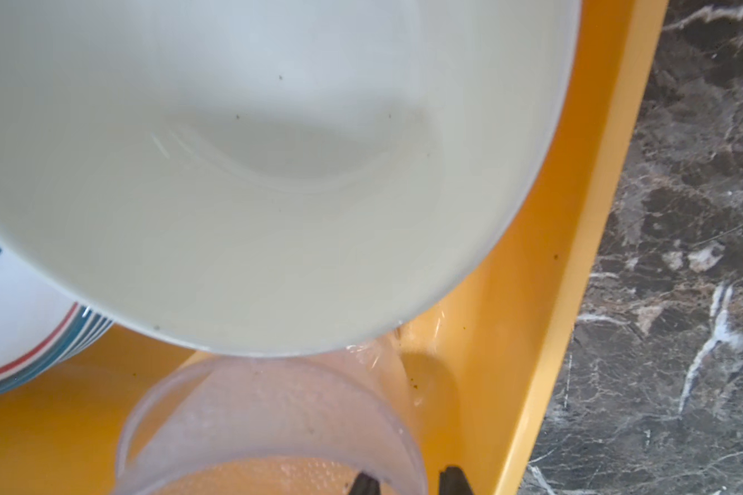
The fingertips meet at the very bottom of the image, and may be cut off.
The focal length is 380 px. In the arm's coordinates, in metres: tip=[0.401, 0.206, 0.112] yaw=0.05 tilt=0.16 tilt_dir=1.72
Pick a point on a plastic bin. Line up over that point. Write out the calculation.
Plastic bin: at (559, 350)
Spot straight below the gripper: (409, 322)
Offset right in the image ≈ 0.046 m
Offset up in the image ≈ 0.023 m, after correcting for the viewing angle (in raw pixels, the point is below the landing spot)
Image right, in the arm's axes = (cos(yaw), sin(yaw)) = (cos(0.05), sin(0.05)) = (0.999, 0.050)
Image up, in the arm's axes = (-sin(yaw), cos(yaw)) = (-0.050, 0.999)
Move = offset right × image right + offset up × image up = 0.046 × (0.999, 0.050) + 0.023 × (-0.050, 0.999) = (0.045, 0.025) m
Target = tip + move = (0.401, 0.206) + (0.045, 0.025) = (0.446, 0.231) m
Length of the move = √(0.045² + 0.025²) = 0.051 m
Lined up before moving (within 0.02 m)? 0.051 ≥ 0.02, so no
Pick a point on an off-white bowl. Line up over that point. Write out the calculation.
Off-white bowl: at (223, 135)
Spot straight below the gripper: (409, 322)
Offset right in the image ≈ -0.052 m
Offset up in the image ≈ 0.080 m
Image right, in the arm's axes = (cos(yaw), sin(yaw)) = (cos(0.05), sin(0.05)) = (0.999, 0.050)
Image up, in the arm's axes = (-sin(yaw), cos(yaw)) = (-0.050, 0.999)
Move = offset right × image right + offset up × image up = -0.052 × (0.999, 0.050) + 0.080 × (-0.050, 0.999) = (-0.056, 0.077) m
Target = tip + move = (0.401, 0.206) + (-0.056, 0.077) = (0.345, 0.283) m
Length of the move = √((-0.056)² + 0.077²) = 0.095 m
Lined up before moving (within 0.02 m)? 0.095 ≥ 0.02, so no
